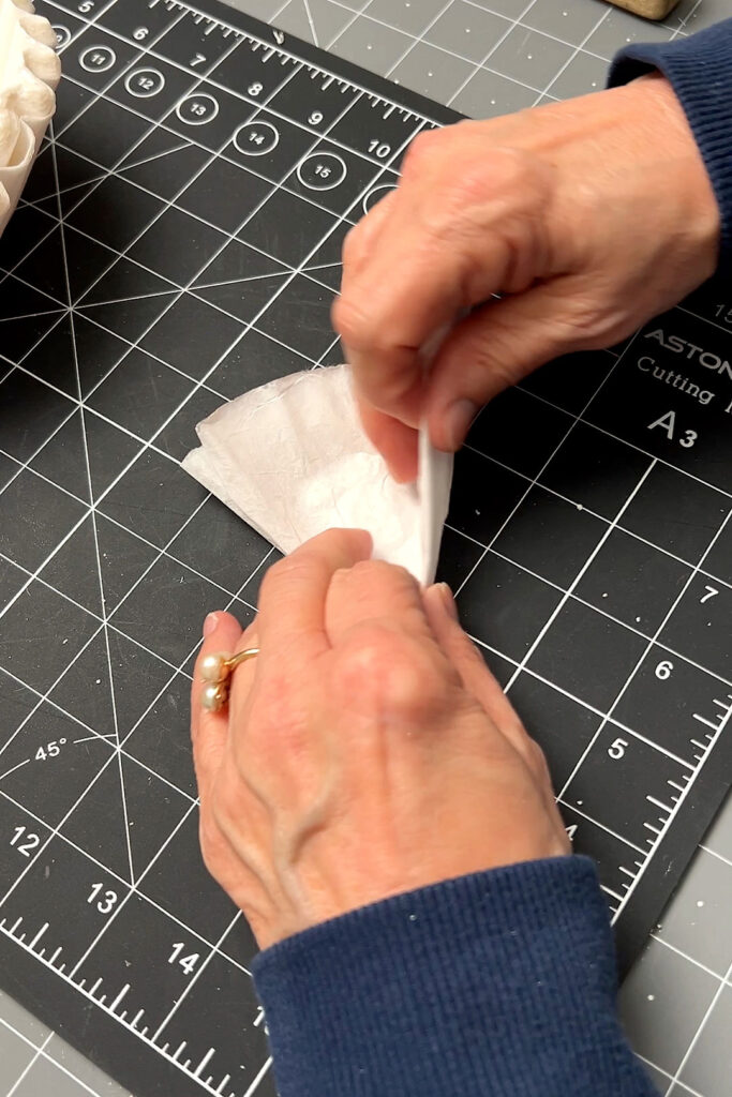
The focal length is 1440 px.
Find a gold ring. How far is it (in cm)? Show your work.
Pixel: (221, 677)
Endpoints: (203, 706), (248, 647)
Size in the image = sqrt((248 - 203)**2 + (706 - 647)**2) = 74 px
Physical size ~ 1.8 cm
Depth = focal length * physical size / size in the image = 1440 * 1.8 / 74 = 35.0 cm
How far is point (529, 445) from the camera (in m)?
0.406
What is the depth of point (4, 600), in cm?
39.6
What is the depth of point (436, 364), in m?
0.363
